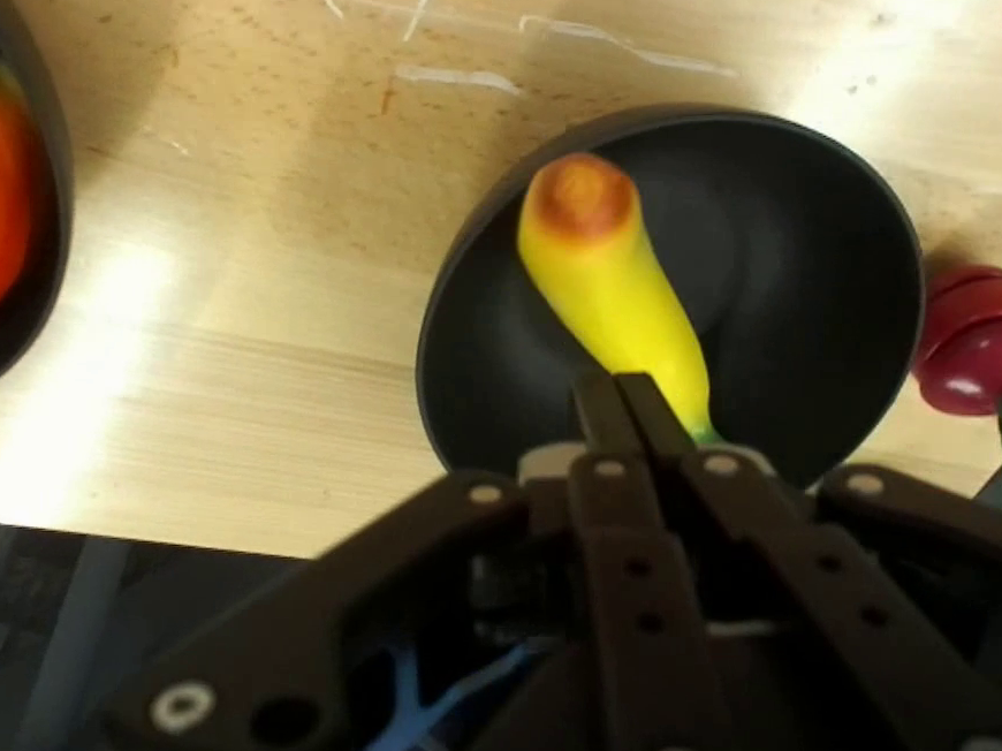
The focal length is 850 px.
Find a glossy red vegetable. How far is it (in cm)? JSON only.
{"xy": [985, 350], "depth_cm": 31.2}
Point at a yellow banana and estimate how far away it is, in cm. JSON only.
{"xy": [586, 249], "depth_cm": 23.5}
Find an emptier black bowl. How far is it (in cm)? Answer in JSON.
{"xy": [775, 218], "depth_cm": 30.4}
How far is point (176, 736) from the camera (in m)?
0.077
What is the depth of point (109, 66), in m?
0.265
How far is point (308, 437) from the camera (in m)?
0.365
